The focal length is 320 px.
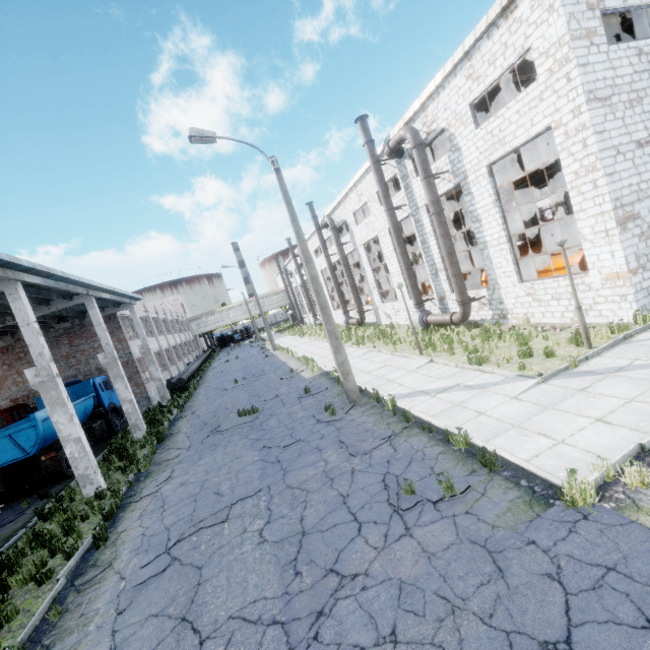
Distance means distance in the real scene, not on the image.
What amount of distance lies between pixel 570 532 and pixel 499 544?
36.1 inches

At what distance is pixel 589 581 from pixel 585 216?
11029 mm

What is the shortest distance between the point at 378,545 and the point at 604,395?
594 cm

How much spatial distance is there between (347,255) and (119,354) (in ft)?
68.5

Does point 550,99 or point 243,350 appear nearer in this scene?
point 550,99

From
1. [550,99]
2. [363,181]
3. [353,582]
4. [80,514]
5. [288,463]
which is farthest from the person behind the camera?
[363,181]

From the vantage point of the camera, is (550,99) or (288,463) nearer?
(288,463)

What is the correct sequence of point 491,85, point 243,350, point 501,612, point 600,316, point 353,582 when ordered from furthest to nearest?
point 243,350, point 491,85, point 600,316, point 353,582, point 501,612

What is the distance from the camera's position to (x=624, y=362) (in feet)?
27.0

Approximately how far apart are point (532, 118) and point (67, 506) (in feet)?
65.9

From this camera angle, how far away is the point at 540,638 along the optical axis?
334 centimetres

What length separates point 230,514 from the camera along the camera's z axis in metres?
7.42

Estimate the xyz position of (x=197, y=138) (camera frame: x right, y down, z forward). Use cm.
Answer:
(-404, -590, 1029)

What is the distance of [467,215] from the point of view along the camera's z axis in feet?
125

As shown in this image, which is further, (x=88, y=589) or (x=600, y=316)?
(x=600, y=316)

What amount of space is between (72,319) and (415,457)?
24.8 m

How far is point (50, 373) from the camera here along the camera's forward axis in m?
11.1

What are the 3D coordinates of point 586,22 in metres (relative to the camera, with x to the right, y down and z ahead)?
(7.77, -8.98, 9.66)

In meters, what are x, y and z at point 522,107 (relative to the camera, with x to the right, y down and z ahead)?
(6.90, -7.61, 11.35)

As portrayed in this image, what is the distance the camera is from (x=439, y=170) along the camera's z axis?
16.0 m

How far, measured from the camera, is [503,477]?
571cm

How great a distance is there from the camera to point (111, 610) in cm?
571

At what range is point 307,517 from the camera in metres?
6.42
